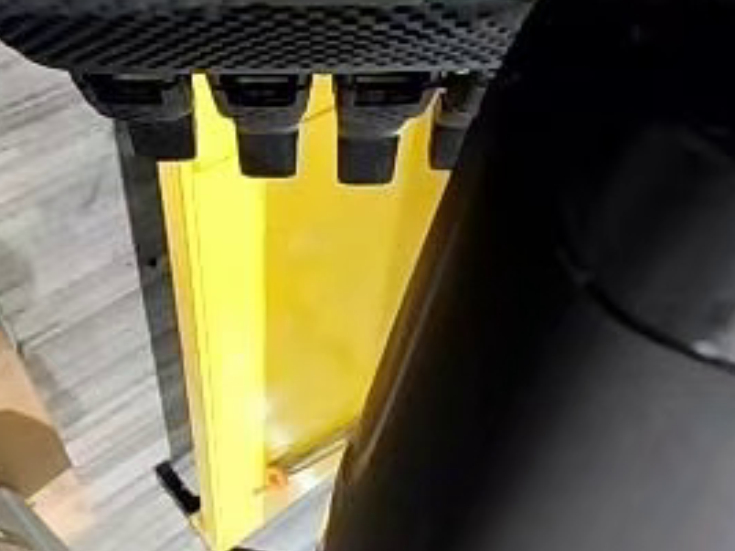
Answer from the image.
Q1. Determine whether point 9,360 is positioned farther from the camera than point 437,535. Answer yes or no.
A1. yes

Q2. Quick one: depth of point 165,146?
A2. 16.3 cm

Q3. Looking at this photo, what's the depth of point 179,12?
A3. 7.2 cm

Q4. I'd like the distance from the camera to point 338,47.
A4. 8.8 cm

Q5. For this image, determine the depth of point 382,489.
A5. 6.9 cm

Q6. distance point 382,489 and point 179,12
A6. 4.5 cm

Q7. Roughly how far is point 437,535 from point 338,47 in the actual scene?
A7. 5.1 cm

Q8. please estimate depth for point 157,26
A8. 8.2 cm

